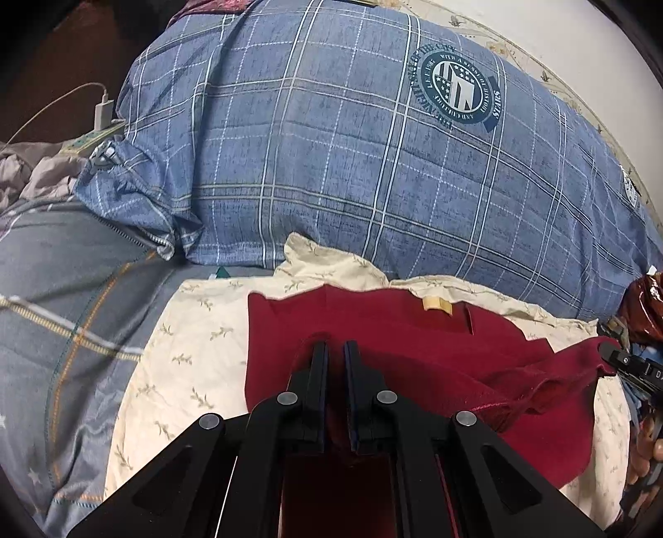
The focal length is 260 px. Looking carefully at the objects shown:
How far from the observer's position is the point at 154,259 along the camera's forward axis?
280 millimetres

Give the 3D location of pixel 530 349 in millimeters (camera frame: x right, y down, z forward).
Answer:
(281, 97, 278)

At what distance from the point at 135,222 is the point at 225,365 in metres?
0.214

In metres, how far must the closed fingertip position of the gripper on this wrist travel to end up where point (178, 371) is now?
0.170

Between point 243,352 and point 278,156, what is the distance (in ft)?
0.783

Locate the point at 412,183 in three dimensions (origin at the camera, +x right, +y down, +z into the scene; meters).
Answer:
(0.104, -0.131, 0.312)

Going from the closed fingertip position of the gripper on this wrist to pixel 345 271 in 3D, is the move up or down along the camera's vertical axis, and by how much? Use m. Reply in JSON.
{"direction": "up", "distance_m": 0.049}

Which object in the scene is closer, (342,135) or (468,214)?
(342,135)

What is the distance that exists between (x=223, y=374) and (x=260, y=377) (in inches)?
2.18

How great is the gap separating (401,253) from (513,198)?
0.695 feet

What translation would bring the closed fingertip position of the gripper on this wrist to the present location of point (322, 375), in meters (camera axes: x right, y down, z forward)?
(-0.004, 0.002, -0.035)

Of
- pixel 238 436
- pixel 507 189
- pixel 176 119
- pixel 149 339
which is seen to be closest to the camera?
pixel 238 436

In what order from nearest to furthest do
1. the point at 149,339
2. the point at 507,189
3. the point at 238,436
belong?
the point at 238,436
the point at 149,339
the point at 507,189

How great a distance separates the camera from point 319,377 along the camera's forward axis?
0.093 meters

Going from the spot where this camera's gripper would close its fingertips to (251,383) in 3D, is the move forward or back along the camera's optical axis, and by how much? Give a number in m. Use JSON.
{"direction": "forward", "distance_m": 0.045}

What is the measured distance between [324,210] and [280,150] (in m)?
0.098

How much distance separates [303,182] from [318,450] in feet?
0.991

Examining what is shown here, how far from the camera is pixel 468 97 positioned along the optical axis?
0.263 metres

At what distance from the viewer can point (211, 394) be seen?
187 millimetres

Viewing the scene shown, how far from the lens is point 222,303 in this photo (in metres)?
0.271

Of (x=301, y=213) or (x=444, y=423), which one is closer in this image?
(x=444, y=423)

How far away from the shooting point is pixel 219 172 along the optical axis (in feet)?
0.995

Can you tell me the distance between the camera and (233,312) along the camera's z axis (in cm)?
26.3

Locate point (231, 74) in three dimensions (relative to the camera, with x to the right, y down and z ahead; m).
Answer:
(-0.149, -0.299, 0.255)

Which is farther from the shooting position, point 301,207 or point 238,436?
point 301,207

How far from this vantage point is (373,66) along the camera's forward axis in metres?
0.254

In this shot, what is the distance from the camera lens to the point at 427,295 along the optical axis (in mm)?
332
